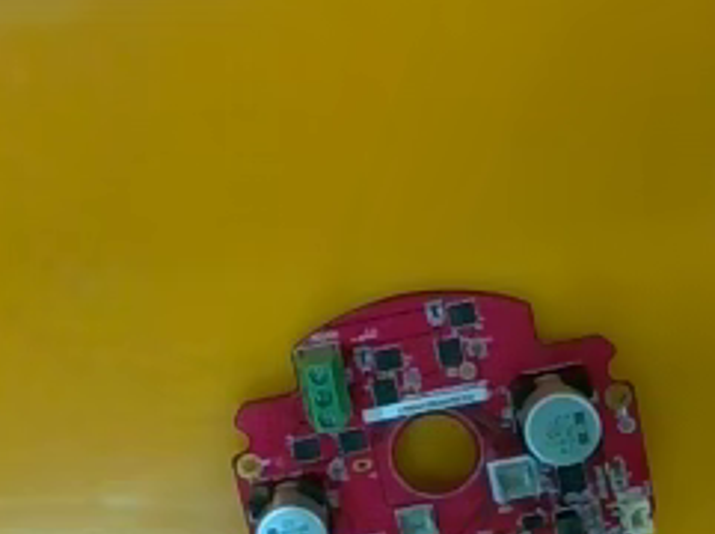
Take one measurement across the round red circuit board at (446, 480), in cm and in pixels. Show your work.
Physical size ≈ 8.9 cm
Opposite edges: (251, 530), (640, 432)
Size in the image = sqrt((640 - 251)^2 + (530 - 432)^2) = 401 px
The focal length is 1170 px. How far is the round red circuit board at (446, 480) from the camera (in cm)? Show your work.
Depth = focal length * physical size / size in the image = 1170 * 8.9 / 401 = 26.0 cm
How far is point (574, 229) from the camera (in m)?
0.253
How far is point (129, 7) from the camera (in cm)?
24.2
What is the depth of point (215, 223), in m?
0.256
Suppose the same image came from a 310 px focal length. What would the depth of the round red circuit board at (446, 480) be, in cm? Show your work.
Depth = focal length * physical size / size in the image = 310 * 8.9 / 401 = 6.9 cm
